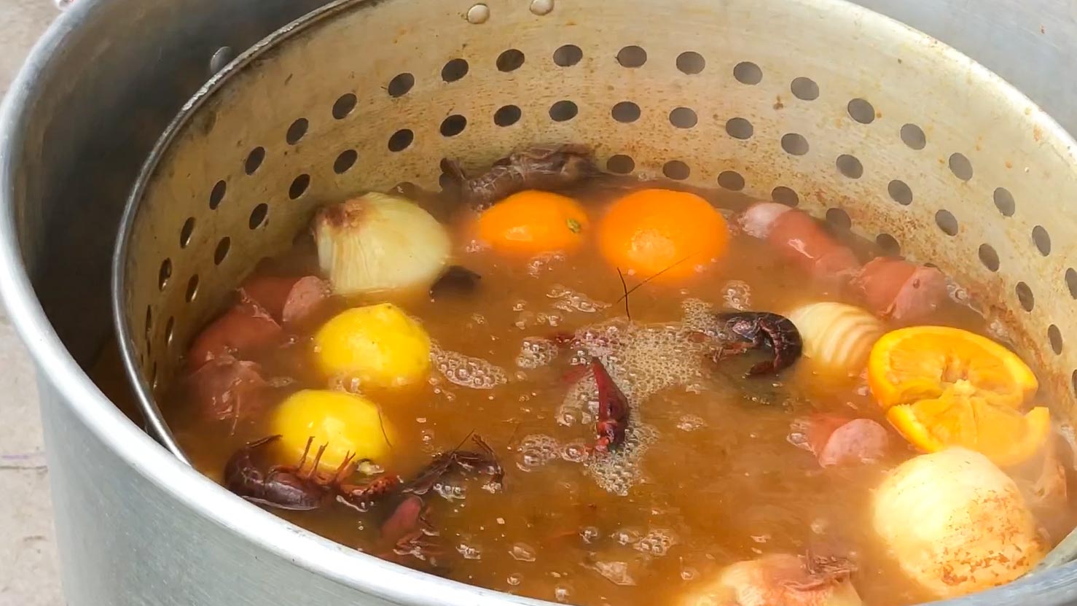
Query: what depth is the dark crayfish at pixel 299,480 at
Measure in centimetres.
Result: 78.2 cm from the camera.
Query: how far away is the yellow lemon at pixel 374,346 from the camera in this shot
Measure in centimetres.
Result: Roughly 83.6 cm from the viewpoint.
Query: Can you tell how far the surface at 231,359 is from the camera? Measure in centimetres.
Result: 84.8 cm from the camera.
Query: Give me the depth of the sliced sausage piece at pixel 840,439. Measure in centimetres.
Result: It's roughly 82.1 cm from the lens.
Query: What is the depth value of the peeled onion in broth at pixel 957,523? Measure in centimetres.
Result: Its depth is about 76.3 cm.
